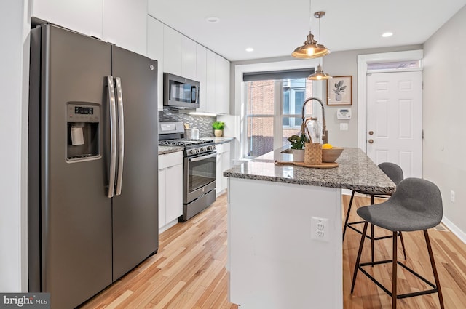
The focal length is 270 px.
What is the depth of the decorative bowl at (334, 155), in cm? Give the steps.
Endpoints: (321, 150), (343, 150)
True size ≈ 13.7 cm
Apparent size = 343 - 321 = 22 px
Distance = focal length × true size / apparent size = 270 × 13.7 / 22 = 168.1 cm
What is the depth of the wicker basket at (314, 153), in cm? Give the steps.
Endpoints: (313, 142), (313, 165)
True size ≈ 14.0 cm
Apparent size = 165 - 142 = 23 px
Distance = focal length × true size / apparent size = 270 × 14.0 / 23 = 164.3 cm
